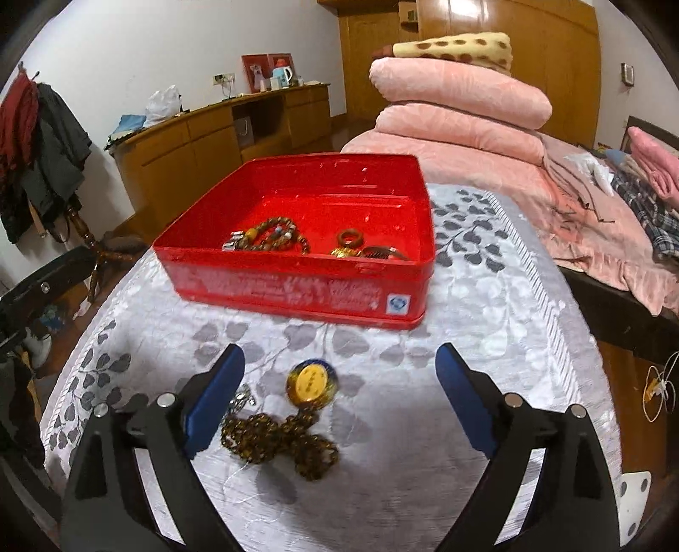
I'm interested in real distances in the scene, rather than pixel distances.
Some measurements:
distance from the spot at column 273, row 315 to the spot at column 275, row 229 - 136 millimeters
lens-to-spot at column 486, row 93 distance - 573 millimeters
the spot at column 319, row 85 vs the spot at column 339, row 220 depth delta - 1790 millimeters
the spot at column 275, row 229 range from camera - 314 millimeters
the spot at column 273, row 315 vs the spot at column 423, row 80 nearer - the spot at column 273, row 315
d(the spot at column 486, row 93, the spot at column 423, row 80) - 211 millimeters
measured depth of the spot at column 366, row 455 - 130 millimeters
